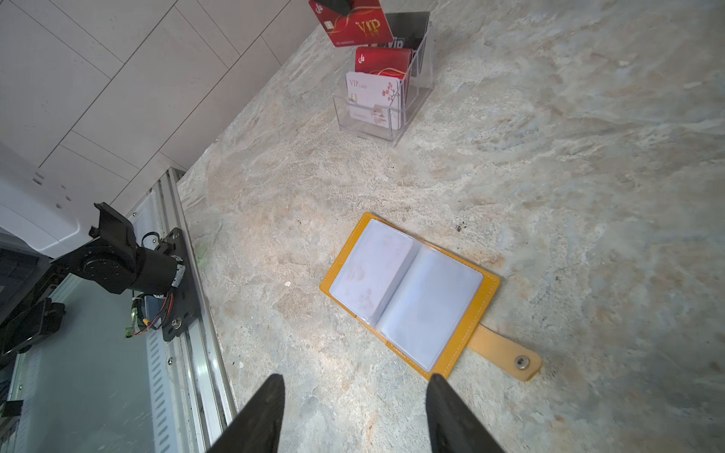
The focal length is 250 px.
Question: Is the gripper situated to the left of the red card at (376, 60)?
Answer: yes

Question: Relative to the white card at (374, 91), where is the red card at (376, 60) along the camera's left/right, up/down and forward/back axes? (Unit: cm) Round it.
Answer: right by 0 centimetres / up by 4 centimetres / back by 0 centimetres

